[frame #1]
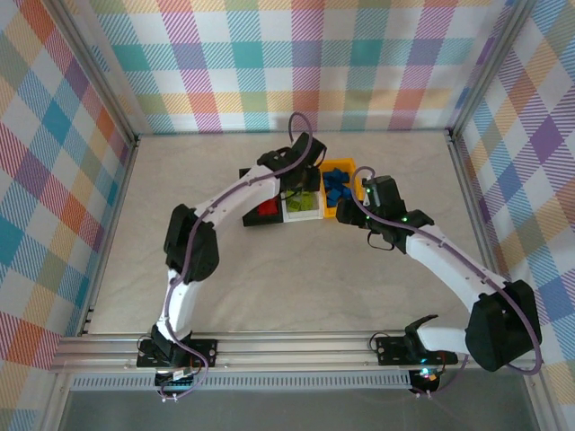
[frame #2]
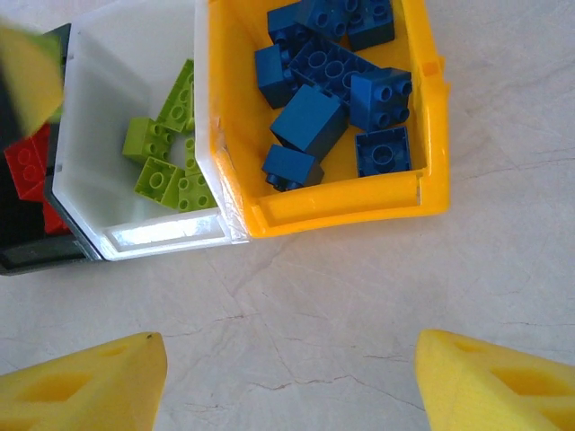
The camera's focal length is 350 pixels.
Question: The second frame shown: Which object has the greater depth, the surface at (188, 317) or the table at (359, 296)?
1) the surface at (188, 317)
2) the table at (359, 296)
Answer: 1

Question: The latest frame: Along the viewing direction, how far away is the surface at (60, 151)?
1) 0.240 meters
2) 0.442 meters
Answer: 1

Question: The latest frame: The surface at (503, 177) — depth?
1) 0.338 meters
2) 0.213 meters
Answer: 2

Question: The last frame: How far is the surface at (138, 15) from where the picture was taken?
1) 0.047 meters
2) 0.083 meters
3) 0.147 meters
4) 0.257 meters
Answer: 4

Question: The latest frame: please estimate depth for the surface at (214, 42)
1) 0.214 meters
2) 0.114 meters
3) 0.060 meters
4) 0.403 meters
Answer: 1

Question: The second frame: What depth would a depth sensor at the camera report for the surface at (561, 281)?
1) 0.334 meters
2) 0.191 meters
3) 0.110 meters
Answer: 2

